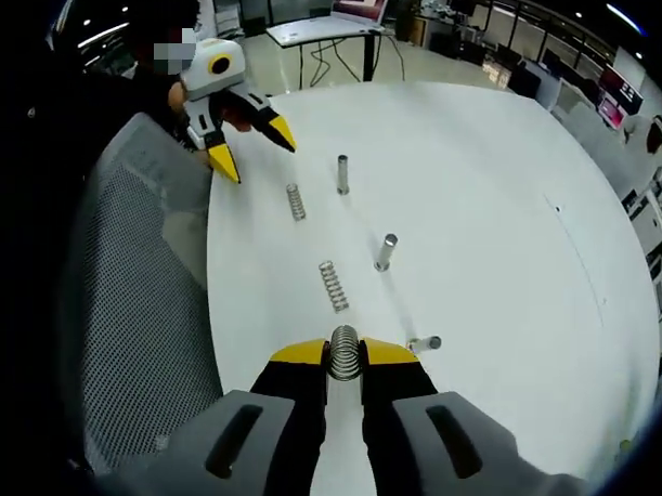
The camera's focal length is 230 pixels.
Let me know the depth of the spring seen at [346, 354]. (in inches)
Close to 4.4 inches.
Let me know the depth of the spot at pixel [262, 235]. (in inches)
Close to 10.8 inches.
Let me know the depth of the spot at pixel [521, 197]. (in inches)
Close to 11.3 inches.
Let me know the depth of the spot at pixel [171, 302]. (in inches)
Close to 8.6 inches.
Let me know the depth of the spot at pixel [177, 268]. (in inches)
Close to 9.7 inches.
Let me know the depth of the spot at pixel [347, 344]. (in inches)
Close to 4.7 inches.
